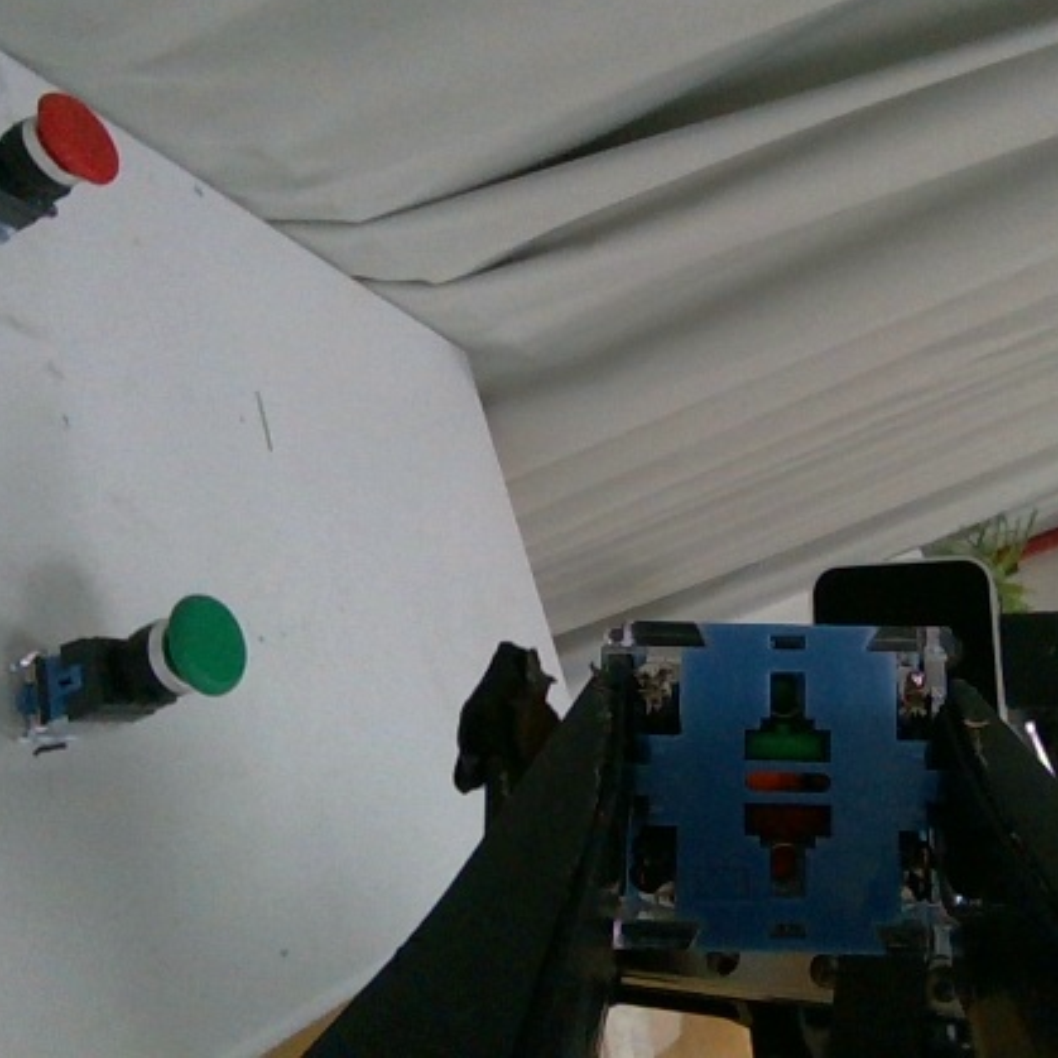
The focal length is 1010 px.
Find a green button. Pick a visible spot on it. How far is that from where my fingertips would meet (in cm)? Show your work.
Where the fingertips would meet: pixel (763, 679), depth ≈ 10.2 cm
Green button: pixel (205, 647), depth ≈ 36.5 cm
Forward = object depth − fingertip depth = 36.5 − 10.2 = 26.3 cm
Right of the fingertips ≈ -18.0 cm
Down from the fingertips ≈ 4.4 cm
Distance = √(forward² + right² + down²) = √(26.3² + (-18.0)² + 4.4²) = 32.2 cm
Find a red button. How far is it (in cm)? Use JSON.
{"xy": [77, 137], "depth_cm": 40.1}
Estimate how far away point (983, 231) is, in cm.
87.5
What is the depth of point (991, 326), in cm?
104.8
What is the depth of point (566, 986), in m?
0.070
